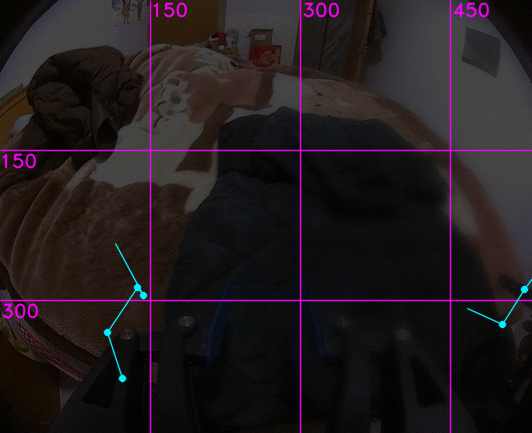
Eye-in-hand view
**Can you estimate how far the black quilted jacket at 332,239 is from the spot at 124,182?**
about 38.7 cm

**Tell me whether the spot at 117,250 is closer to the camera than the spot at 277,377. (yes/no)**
no

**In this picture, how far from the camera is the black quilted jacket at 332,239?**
about 23.9 cm

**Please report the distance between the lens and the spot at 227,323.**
about 14.3 cm

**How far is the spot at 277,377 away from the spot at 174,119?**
about 58.5 cm

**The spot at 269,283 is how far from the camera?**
about 18.7 cm

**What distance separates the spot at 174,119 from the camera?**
about 46.1 cm

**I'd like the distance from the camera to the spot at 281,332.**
about 15.5 cm

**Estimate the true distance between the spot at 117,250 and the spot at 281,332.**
about 22.9 cm

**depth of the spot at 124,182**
about 33.1 cm

